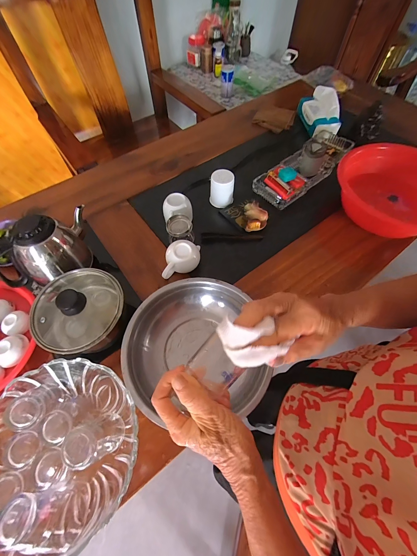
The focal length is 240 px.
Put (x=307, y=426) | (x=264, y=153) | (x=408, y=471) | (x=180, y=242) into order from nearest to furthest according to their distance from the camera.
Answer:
1. (x=408, y=471)
2. (x=307, y=426)
3. (x=180, y=242)
4. (x=264, y=153)

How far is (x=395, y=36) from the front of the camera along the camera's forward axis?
5.770 ft

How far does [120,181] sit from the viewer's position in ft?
2.44

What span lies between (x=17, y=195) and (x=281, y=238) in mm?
1583

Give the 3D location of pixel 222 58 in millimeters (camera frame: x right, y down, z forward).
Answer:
(76, -1178, 1283)

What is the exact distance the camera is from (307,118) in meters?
0.82

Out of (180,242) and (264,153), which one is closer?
(180,242)

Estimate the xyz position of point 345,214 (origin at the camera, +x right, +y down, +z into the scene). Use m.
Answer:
(0.372, -0.171, 0.648)

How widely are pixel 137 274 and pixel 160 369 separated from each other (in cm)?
22.6

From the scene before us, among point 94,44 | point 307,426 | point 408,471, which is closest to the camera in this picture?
point 408,471

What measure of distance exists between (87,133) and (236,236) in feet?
4.50

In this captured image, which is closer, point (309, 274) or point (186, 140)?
point (309, 274)

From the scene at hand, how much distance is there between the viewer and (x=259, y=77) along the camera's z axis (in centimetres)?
125.8

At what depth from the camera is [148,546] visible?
0.82 meters

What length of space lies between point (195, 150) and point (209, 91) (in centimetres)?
73.2

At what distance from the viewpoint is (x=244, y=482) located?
218 millimetres

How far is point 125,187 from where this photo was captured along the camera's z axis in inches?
29.23

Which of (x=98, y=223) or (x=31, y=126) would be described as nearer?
(x=98, y=223)

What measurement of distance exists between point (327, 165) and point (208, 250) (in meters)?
0.47

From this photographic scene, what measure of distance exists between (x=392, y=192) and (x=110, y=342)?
80.8cm

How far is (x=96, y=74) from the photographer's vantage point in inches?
43.11

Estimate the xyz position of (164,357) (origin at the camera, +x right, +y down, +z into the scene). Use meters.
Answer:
(-0.087, 0.158, 0.475)

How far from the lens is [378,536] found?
0.20 m
